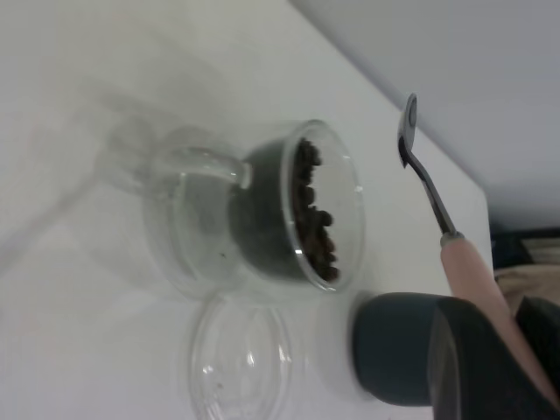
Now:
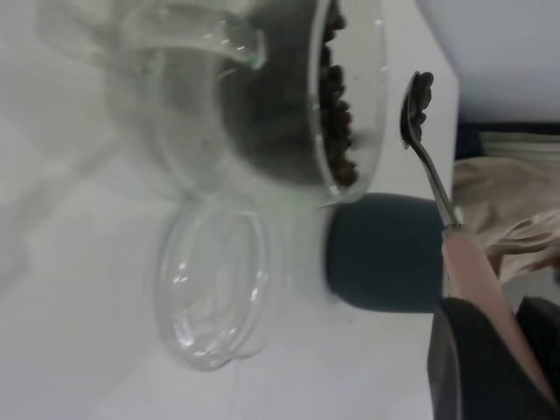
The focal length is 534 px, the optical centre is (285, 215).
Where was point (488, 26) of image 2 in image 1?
[495, 142]
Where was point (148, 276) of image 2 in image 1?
[178, 362]
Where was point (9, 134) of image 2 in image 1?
[71, 247]
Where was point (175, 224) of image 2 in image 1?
[201, 318]
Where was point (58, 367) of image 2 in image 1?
out of view
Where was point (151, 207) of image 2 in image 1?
[180, 304]
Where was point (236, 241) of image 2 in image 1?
[258, 336]
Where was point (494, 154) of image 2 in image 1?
[543, 261]
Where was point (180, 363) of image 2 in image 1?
out of view
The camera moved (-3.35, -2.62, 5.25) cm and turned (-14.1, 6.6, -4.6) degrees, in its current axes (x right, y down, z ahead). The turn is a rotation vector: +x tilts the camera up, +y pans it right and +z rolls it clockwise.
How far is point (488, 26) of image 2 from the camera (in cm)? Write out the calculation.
Match in image 1: (495, 142)
Lens distortion: small
Corrected for the turn = (495, 142) rotated by (14.1, -6.6, 4.6) degrees = (448, 22)
Shift in x = 448 - 488 = -40 px
Pixels from centre = 448 - 285 = 163 px
Depth = (focal length × move right - pixels from centre × move ahead) / shift = (534 × (-3.35) - 163 × 5.25) / (-40) = (-1788.9 - 855.75) / (-40) = -2644.65 / (-40) = 66.1 cm
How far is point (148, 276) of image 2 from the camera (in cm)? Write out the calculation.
Match in image 1: (178, 362)
Lens distortion: small
Corrected for the turn = (178, 362) rotated by (14.1, -6.6, 4.6) degrees = (111, 218)
Shift in y = 218 - 276 = -58 px
Pixels from centre = 218 - 215 = 3 px
Depth = (focal length × move down - pixels from centre × move ahead) / shift = (534 × (-2.62) - 3 × 5.25) / (-58) = (-1399.08 - 15.75) / (-58) = -1414.83 / (-58) = 24.4 cm
